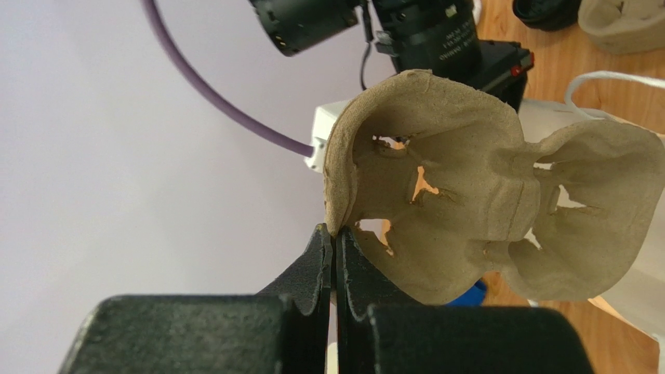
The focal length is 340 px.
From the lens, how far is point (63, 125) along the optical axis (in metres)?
0.510

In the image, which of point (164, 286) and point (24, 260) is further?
point (164, 286)

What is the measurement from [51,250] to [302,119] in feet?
1.621

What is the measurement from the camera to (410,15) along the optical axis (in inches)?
7.90

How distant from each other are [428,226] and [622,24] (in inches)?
17.38

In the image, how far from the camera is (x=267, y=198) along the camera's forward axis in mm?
690

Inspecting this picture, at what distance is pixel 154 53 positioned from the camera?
567 millimetres

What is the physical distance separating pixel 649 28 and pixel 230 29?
2.089ft

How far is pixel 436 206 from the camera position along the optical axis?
16.8cm

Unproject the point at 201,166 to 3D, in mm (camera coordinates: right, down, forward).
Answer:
(-249, -44, 616)

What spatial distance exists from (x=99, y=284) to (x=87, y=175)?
0.177 meters

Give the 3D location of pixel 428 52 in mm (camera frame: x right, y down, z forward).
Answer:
(57, -87, 212)

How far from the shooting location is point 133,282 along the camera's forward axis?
1.865 feet

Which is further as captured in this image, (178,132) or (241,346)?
(178,132)

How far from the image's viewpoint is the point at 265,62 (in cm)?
68.9

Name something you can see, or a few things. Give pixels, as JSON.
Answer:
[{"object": "moulded pulp cup carrier", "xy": [468, 202]}]

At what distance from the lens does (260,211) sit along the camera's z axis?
2.242ft

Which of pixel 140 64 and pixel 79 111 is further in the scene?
pixel 140 64
